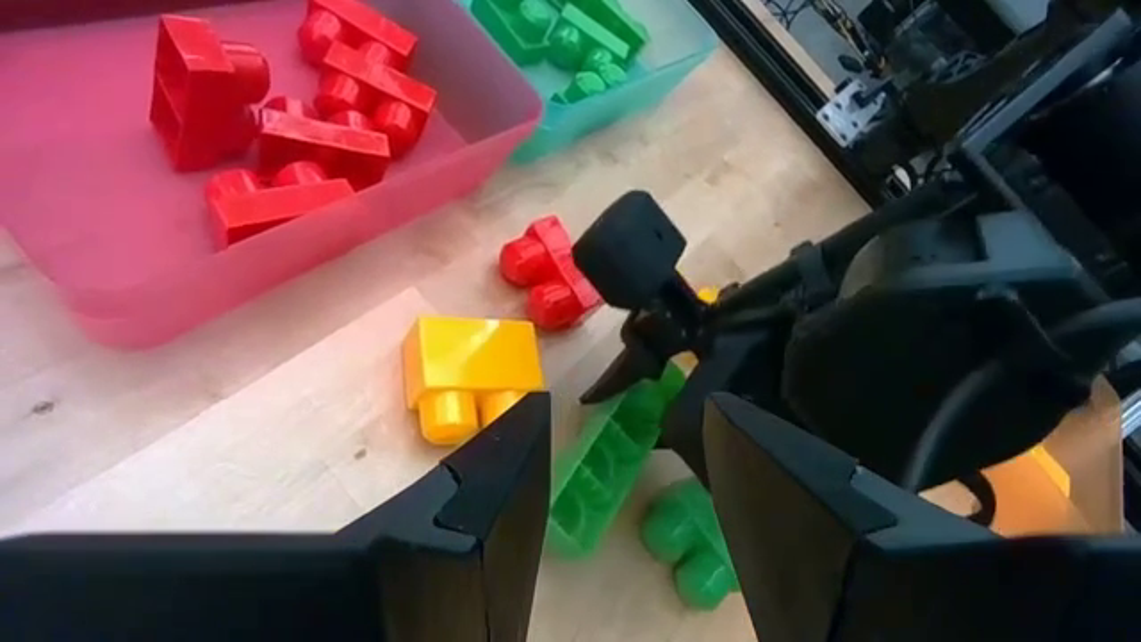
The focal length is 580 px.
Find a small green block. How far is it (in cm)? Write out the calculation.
Pixel: (683, 537)
Endpoints: (666, 490), (706, 608)
Span in pixels = √((706 - 666)² + (608 - 490)²) = 125 px
Physical span ≈ 6.4 cm
Depth = focal length × physical span / span in pixels = 580 × 6.4 / 125 = 29.7 cm
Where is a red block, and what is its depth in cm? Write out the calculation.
Pixel: (537, 264)
Endpoints: (524, 235), (572, 325)
Span in pixels = √((572 - 524)² + (325 - 235)²) = 102 px
Physical span ≈ 6.2 cm
Depth = focal length × physical span / span in pixels = 580 × 6.2 / 102 = 35.3 cm
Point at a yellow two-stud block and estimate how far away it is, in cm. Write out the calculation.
Pixel: (473, 368)
Endpoints: (405, 381), (542, 381)
Span in pixels = 542 - 405 = 137 px
Physical span ≈ 6.9 cm
Depth = focal length × physical span / span in pixels = 580 × 6.9 / 137 = 29.2 cm
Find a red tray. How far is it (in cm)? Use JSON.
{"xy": [104, 222], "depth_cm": 26.2}
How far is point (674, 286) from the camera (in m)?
0.270
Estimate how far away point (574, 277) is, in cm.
34.6
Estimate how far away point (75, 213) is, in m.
0.258
